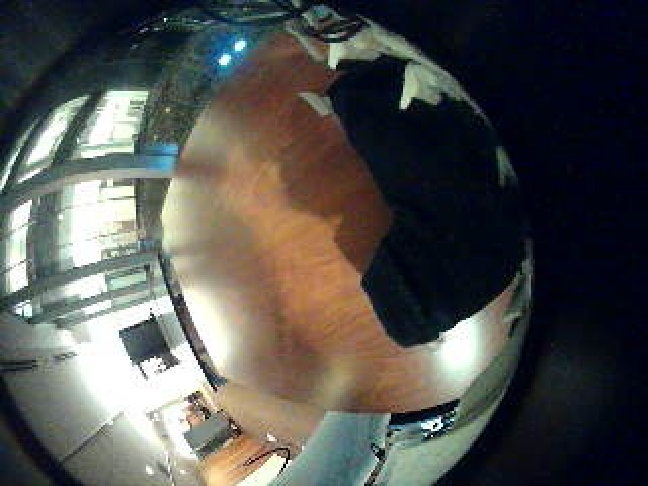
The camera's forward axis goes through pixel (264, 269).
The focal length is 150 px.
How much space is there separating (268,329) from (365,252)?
166 mm

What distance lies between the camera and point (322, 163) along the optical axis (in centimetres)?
11.7

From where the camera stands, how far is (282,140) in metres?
0.135

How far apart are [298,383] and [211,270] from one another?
25.3 cm

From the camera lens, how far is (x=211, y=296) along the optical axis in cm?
31.5

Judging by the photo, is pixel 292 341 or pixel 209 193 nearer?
pixel 292 341

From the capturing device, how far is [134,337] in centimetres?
309.5

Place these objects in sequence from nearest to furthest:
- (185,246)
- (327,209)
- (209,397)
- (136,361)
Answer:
1. (327,209)
2. (185,246)
3. (136,361)
4. (209,397)

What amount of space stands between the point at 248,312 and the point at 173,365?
6528mm

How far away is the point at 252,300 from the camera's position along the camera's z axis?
0.737 feet

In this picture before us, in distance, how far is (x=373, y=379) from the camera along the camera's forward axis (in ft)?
0.392

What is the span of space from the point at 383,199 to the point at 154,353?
5.313 metres

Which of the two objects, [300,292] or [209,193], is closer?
[300,292]

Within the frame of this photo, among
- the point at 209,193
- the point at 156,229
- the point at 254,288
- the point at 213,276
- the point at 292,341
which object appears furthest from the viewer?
the point at 156,229

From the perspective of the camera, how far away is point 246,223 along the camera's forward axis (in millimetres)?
199

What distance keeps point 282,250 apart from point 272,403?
2315 mm

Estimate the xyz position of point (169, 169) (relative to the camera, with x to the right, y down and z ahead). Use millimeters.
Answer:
(-524, -560, 655)

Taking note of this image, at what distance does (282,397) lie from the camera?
234 millimetres

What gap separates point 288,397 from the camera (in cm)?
22.2

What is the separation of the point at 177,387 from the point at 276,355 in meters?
6.800

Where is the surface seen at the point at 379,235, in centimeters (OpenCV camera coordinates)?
(9.4, -2.7, 10.2)

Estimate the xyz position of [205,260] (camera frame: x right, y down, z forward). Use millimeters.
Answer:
(-119, -20, 299)

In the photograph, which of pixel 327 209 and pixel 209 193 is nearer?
pixel 327 209
